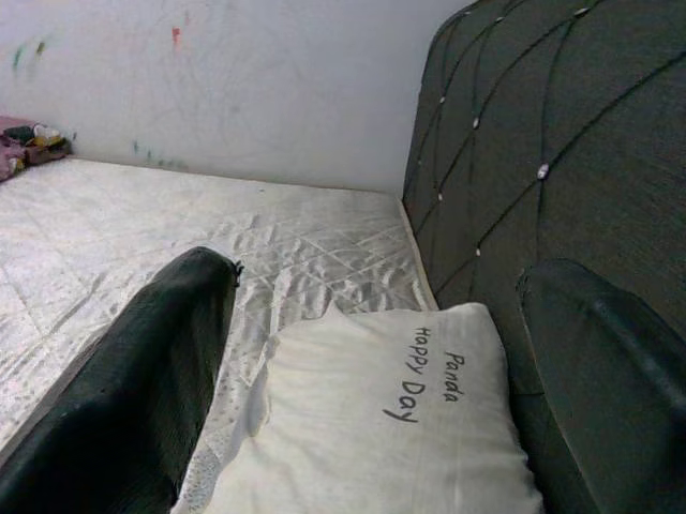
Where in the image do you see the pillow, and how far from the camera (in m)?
(375, 429), 0.389 m

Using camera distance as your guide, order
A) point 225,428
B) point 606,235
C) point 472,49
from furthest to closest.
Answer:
point 472,49 > point 225,428 > point 606,235

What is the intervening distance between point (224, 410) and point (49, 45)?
1197 mm

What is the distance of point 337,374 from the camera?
17.58 inches

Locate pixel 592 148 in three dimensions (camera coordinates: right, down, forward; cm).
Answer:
(24.0, -9.9, 41.9)

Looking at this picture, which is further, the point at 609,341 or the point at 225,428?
the point at 225,428

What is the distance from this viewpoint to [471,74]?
79.3cm

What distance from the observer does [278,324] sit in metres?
0.758

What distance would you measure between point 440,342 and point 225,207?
0.784m

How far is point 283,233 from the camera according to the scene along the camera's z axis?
1.050 meters

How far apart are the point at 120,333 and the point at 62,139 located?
4.976 feet

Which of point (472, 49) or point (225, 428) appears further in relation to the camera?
point (472, 49)

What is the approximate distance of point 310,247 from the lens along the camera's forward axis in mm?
1001

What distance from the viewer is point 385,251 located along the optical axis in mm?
1024

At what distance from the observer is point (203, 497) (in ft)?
1.593

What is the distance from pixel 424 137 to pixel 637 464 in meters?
1.092

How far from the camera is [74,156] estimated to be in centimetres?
134.1

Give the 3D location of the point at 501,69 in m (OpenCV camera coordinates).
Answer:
(0.242, -0.279, 0.667)
